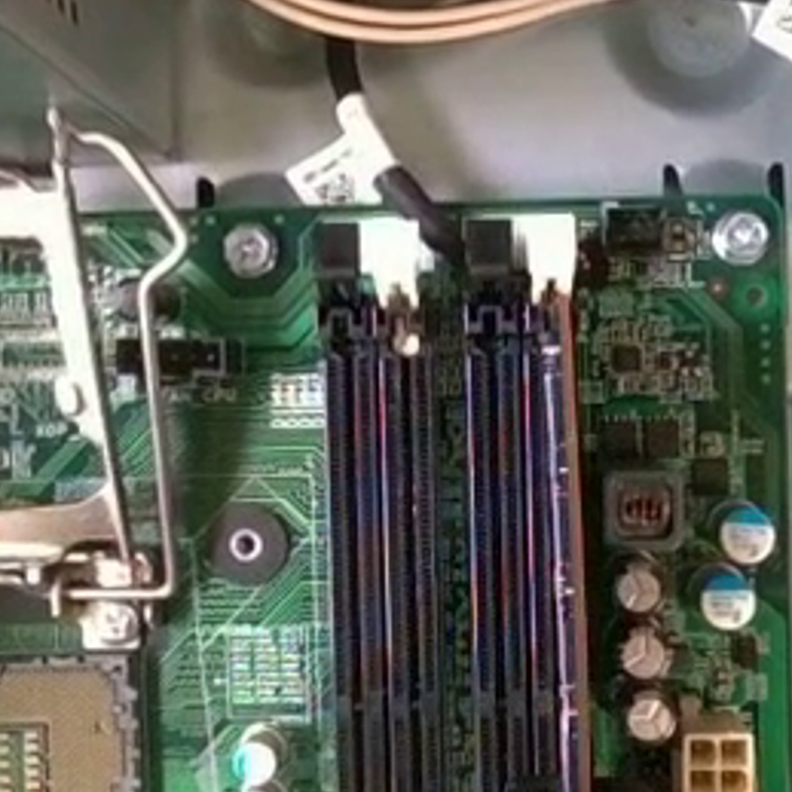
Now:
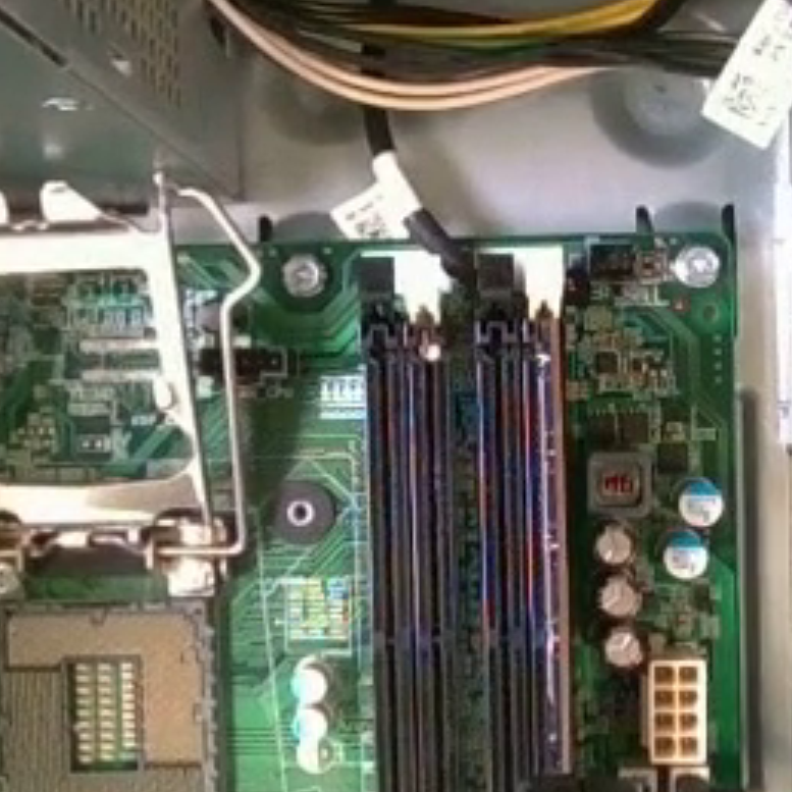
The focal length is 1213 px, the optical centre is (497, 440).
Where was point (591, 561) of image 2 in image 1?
[610, 607]
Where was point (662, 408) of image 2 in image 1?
[696, 414]
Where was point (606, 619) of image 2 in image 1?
[630, 681]
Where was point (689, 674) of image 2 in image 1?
[733, 750]
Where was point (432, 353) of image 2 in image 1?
[410, 346]
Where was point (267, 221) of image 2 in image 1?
[207, 185]
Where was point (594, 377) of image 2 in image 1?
[612, 376]
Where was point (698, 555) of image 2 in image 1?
[744, 599]
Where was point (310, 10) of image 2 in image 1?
out of view
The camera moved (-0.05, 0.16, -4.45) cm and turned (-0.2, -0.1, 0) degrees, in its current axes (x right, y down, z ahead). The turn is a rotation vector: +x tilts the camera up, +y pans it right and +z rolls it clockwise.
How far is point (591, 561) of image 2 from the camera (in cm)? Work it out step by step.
Match in image 1: (610, 607)
Lens distortion: small
Corrected for the turn = (610, 607) rotated by (0.2, 0.1, 0) degrees = (612, 603)
Disparity in y = 603 − 561 = 42 px
Pixels from centre = 603 − 440 = 163 px
Depth = (focal length × move down − pixels from centre × move ahead) / disparity = (1213 × 0.16 − 163 × (-4.45)) / 42 = (194.08 − (-725.35)) / 42 = 919.43 / 42 = 21.9 cm
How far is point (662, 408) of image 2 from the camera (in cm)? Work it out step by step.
Match in image 1: (696, 414)
Lens distortion: small
Corrected for the turn = (696, 414) rotated by (0.2, 0.1, 0) degrees = (698, 410)
Disparity in x = 698 − 662 = 36 px
Pixels from centre = 698 − 497 = 201 px
Depth = (focal length × move right − pixels from centre × move ahead) / disparity = (1213 × (-0.05) − 201 × (-4.45)) / 36 = (-60.65 − (-894.45)) / 36 = 833.8 / 36 = 23.2 cm
